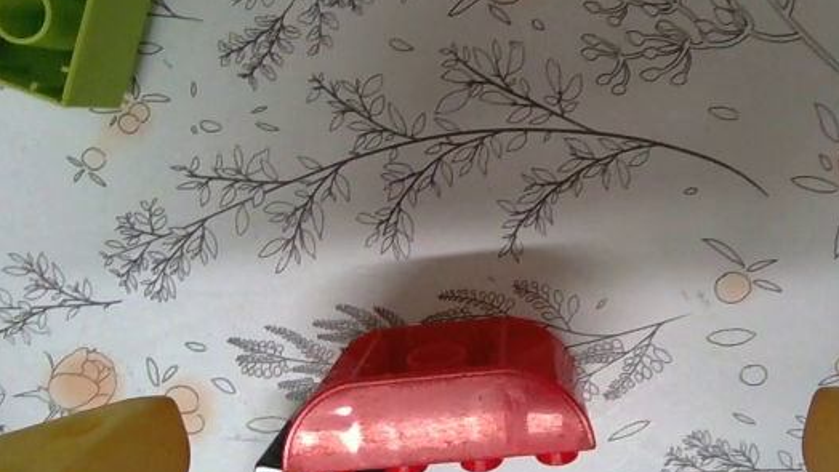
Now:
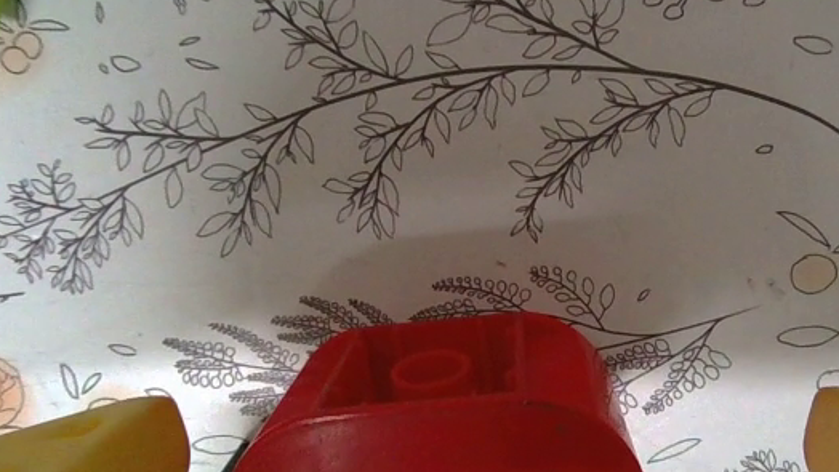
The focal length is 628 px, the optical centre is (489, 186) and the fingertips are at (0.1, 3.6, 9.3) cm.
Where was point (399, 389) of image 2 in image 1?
[412, 368]
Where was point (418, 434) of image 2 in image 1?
[427, 396]
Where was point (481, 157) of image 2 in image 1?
[476, 197]
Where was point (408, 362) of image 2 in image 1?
[419, 351]
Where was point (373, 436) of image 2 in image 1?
[394, 397]
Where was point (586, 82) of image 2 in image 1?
[555, 141]
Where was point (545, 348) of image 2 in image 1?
[523, 340]
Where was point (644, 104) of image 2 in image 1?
[598, 157]
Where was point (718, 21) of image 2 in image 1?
[652, 96]
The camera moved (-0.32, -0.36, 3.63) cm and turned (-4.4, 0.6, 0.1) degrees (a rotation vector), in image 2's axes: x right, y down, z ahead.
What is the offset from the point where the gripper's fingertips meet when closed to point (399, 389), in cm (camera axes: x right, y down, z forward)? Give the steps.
Same point in image 1: (412, 368)
Lens distortion: small
Corrected for the turn = (412, 368) rotated by (4.4, -0.6, -0.1) degrees = (407, 317)
Shift in y = 317 - 389 = -72 px
Pixels from centre = 317 - 186 = 131 px
Depth = (focal length · move down - pixels from centre · move ahead) / shift = (628 · (-0.36) - 131 · 3.63) / (-72) = (-226.08 - 475.53) / (-72) = -701.61 / (-72) = 9.7 cm
Right of the camera = (x - centre x) · depth / focal length = (399 - 489) · 9.7 / 628 = -1.4 cm
Down from the camera = (y - centre y) · depth / focal length = (389 - 186) · 9.7 / 628 = 3.1 cm
Offset = (right, down, depth) - fingertips = (-1.4, 3.1, 9.7) - (0.1, 3.6, 9.3) = (-1.5, -0.5, 0.4) cm
Between the fingers? maybe
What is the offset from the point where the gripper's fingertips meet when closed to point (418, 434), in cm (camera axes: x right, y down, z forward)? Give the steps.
Same point in image 1: (427, 396)
Lens distortion: small
Corrected for the turn = (427, 396) rotated by (4.4, -0.6, -0.1) degrees = (422, 344)
Shift in y = 344 - 434 = -90 px
Pixels from centre = 344 - 186 = 158 px
Depth = (focal length · move down - pixels from centre · move ahead) / shift = (628 · (-0.36) - 158 · 3.63) / (-90) = (-226.08 - 573.54) / (-90) = -799.62 / (-90) = 8.9 cm
Right of the camera = (x - centre x) · depth / focal length = (418 - 489) · 8.9 / 628 = -1.0 cm
Down from the camera = (y - centre y) · depth / focal length = (434 - 186) · 8.9 / 628 = 3.5 cm
Offset = (right, down, depth) - fingertips = (-1.0, 3.5, 8.9) - (0.1, 3.6, 9.3) = (-1.1, -0.1, -0.4) cm
Between the fingers? yes
